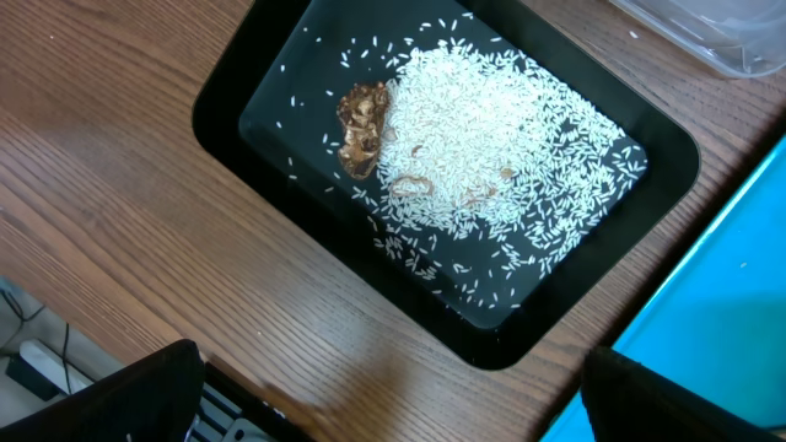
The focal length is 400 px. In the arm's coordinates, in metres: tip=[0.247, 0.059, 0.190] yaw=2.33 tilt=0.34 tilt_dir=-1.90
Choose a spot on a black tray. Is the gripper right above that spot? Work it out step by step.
Black tray: at (489, 335)
Spot straight below the gripper: (437, 229)
Offset right in the picture ≈ 0.039 m
Offset up in the picture ≈ -0.076 m
Picture right, in the arm's axes = (cos(yaw), sin(yaw)) = (cos(2.33), sin(2.33)) = (-0.688, 0.725)
Picture up, in the arm's axes = (-sin(yaw), cos(yaw)) = (-0.725, -0.688)
Move = offset right * picture right + offset up * picture up = 0.039 * (-0.688, 0.725) + (-0.076) * (-0.725, -0.688) = (0.028, 0.081) m
New position = tip + move = (0.247, 0.059) + (0.028, 0.081) = (0.275, 0.140) m
Length of the move = sqrt(0.028^2 + 0.081^2) = 0.086 m
Lined up (within 0.02 m)? 0.086 >= 0.02, so no
